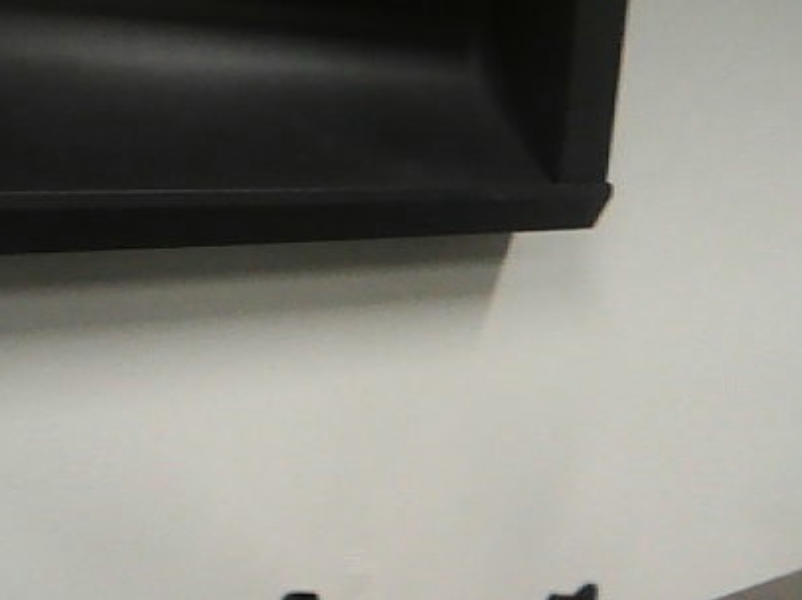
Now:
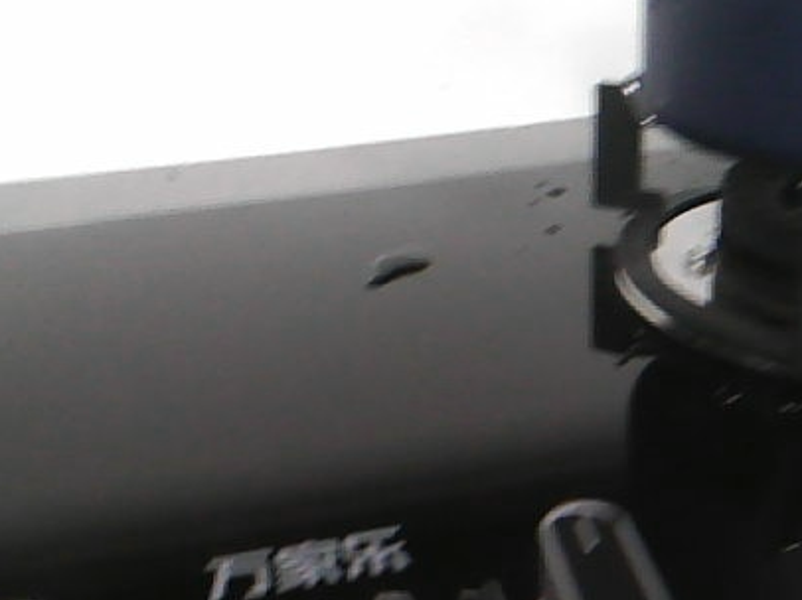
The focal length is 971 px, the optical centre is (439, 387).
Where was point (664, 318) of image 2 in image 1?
out of view
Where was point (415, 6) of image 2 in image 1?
out of view
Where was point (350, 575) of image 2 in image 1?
out of view
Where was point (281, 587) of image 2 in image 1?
out of view
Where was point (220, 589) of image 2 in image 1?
out of view
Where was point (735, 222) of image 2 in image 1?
out of view
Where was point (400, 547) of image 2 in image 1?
out of view
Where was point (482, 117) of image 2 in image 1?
out of view
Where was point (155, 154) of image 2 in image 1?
out of view
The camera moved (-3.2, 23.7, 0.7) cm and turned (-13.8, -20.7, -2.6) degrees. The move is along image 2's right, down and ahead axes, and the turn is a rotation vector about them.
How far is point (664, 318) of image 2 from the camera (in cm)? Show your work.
In image 1: out of view, so can't triangulate
Estimated depth ≈ 31.7 cm
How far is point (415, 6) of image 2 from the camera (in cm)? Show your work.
In image 1: out of view, so can't triangulate
Estimated depth ≈ 52.9 cm
